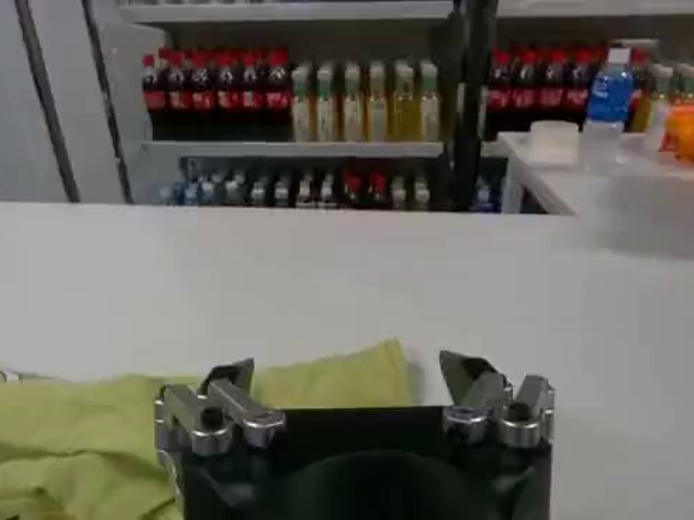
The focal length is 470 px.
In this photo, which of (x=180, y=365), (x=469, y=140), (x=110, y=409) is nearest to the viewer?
(x=110, y=409)

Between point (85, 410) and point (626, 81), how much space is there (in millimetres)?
912

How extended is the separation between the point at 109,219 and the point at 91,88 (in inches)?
60.74

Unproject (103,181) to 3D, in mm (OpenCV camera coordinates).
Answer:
(-1077, -346, 2051)

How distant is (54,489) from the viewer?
0.255 metres

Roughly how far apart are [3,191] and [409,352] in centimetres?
240.0

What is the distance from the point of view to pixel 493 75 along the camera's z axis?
1.290 meters

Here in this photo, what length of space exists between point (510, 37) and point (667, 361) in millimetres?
1357

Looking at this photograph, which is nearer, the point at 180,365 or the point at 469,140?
the point at 180,365

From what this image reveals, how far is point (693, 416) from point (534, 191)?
23.46 inches

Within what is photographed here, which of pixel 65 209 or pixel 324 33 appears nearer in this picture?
pixel 65 209

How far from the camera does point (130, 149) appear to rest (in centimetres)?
134.8

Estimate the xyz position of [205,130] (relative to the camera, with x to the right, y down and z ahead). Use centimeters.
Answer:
(-42.1, -38.4, 139.1)

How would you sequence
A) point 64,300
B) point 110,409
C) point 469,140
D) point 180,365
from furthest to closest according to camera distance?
point 469,140, point 64,300, point 180,365, point 110,409

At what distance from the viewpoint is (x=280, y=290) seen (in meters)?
0.484

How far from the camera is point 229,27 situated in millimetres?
1533

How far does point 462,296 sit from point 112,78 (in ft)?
6.194

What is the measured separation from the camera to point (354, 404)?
332 mm

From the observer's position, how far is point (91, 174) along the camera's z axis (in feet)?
6.710

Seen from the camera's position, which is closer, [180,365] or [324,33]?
[180,365]

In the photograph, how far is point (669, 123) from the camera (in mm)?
940

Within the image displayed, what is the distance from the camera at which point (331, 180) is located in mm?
1502

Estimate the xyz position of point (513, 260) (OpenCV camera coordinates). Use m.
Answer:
(0.192, 0.001, 0.544)
